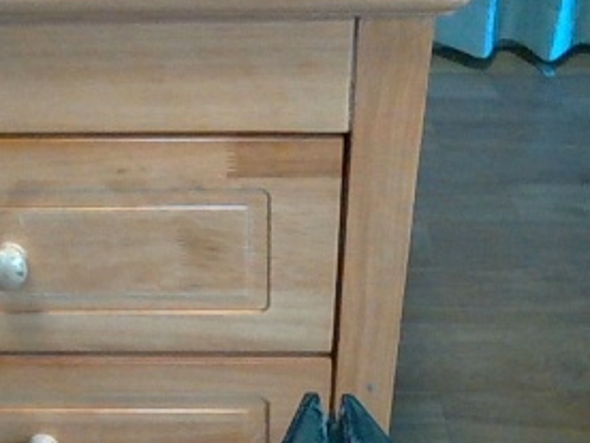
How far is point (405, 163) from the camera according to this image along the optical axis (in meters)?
0.452

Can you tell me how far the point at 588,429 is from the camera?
2.756 feet

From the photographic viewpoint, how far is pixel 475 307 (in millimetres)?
1007

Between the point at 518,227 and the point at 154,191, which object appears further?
the point at 518,227

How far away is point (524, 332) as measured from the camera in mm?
970

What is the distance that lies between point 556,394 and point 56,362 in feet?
1.833

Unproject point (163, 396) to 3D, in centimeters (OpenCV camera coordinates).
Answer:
(-8.3, 11.0, 53.1)

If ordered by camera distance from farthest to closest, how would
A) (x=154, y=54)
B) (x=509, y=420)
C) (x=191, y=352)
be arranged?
(x=509, y=420) > (x=191, y=352) > (x=154, y=54)

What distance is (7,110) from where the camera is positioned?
42.5 cm

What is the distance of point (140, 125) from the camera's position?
0.432m

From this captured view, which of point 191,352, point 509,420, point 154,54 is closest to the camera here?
point 154,54

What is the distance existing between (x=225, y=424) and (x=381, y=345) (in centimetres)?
11.6

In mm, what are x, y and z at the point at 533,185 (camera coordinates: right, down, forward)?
(351, -53, 1284)

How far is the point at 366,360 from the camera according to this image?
52.2 centimetres

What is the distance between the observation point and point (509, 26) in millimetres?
1752

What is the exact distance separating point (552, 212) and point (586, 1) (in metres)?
0.683

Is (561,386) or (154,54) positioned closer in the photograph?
(154,54)

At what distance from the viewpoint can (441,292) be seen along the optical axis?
3.379 feet

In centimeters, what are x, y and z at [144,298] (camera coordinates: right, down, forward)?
(-8.8, 4.5, 49.0)

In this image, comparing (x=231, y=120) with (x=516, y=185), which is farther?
(x=516, y=185)

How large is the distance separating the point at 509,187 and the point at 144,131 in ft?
3.038

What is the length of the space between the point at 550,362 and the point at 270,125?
598mm

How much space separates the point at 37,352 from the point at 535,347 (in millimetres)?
606
